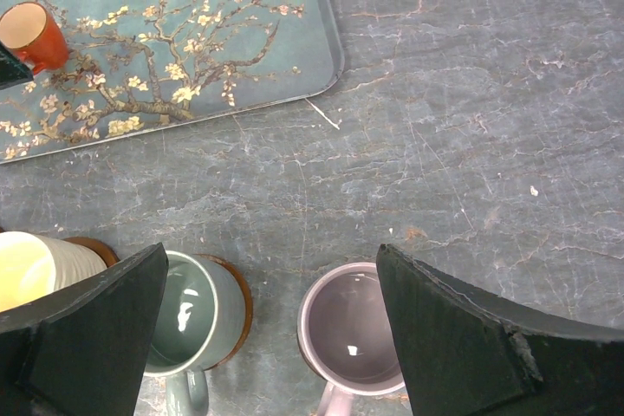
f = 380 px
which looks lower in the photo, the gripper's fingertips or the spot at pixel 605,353 The spot at pixel 605,353 is lower in the photo.
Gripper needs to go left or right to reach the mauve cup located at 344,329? Going by the photo, right.
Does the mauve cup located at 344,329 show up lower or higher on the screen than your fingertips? The mauve cup located at 344,329 is lower in the photo.
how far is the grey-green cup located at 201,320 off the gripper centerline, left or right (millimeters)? Probably 69 millimeters to the left.
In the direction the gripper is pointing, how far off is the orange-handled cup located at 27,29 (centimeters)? Around 33.2 centimeters forward.
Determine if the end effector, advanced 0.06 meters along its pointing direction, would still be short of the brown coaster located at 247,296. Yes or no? Yes
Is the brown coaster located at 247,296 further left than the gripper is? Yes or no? Yes
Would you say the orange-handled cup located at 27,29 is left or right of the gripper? Left, as far as I can tell.
